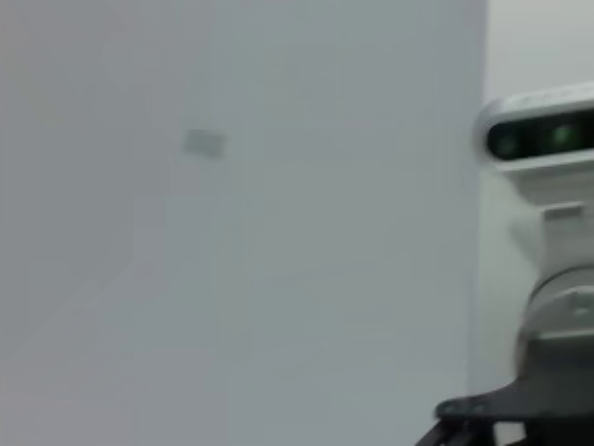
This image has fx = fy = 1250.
### Checking: how far is the point at (469, 282) from my camera right now (centimeters)? Use a full sentence.
Relative to the camera, the point at (469, 282) sits at a depth of 92.2 cm.

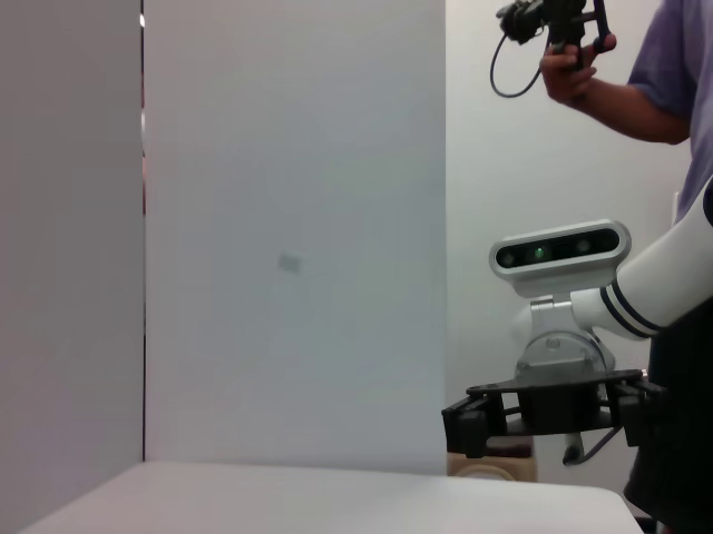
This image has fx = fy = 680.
### Checking: how far is the point at (589, 155) from my camera right now (centimeters)? Use a full sentence.
Relative to the camera, the point at (589, 155) sits at a depth of 168.6 cm.

